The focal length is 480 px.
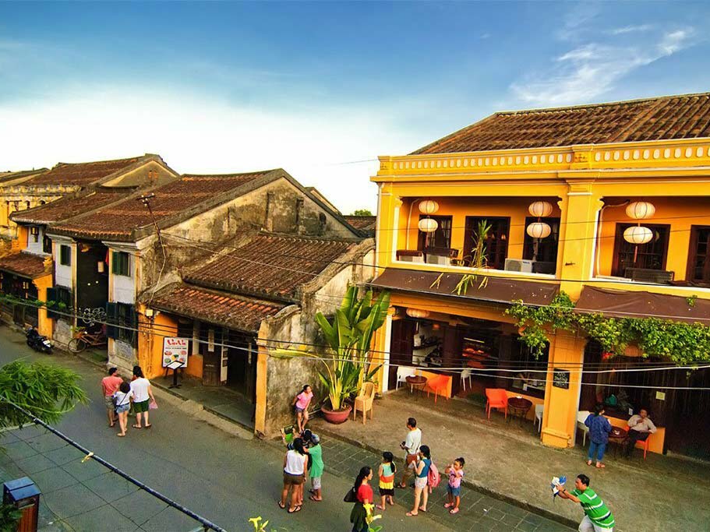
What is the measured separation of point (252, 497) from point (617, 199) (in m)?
10.9

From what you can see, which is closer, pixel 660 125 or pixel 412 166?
pixel 660 125

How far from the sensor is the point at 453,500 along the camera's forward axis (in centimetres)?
925

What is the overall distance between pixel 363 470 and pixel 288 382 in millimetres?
5007

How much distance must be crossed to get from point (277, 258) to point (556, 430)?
366 inches

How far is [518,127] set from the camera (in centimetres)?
1533

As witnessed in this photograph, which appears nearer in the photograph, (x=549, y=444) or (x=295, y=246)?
(x=549, y=444)

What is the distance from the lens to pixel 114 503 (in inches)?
362

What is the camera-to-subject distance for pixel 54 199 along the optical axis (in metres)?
25.1

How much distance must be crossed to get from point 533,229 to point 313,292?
6.03m

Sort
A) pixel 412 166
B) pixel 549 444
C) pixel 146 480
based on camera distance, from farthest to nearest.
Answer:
pixel 412 166 → pixel 549 444 → pixel 146 480

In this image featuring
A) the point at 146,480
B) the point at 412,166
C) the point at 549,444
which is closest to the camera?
the point at 146,480

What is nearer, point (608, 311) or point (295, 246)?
point (608, 311)

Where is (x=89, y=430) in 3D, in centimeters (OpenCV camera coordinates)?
(-670, 415, 1234)

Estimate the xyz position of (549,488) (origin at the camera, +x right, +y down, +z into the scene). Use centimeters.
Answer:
(402, 462, 989)

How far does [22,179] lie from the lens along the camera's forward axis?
30.2 metres

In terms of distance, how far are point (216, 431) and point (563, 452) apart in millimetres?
8685

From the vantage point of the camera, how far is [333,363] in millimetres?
13193

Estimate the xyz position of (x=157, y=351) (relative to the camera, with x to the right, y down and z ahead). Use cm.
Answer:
(-653, 283, 1610)

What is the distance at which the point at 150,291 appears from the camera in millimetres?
15161

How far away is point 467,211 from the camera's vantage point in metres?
15.0

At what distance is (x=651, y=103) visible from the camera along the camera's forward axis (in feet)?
46.2

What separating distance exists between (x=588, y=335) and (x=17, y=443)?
13.6 metres
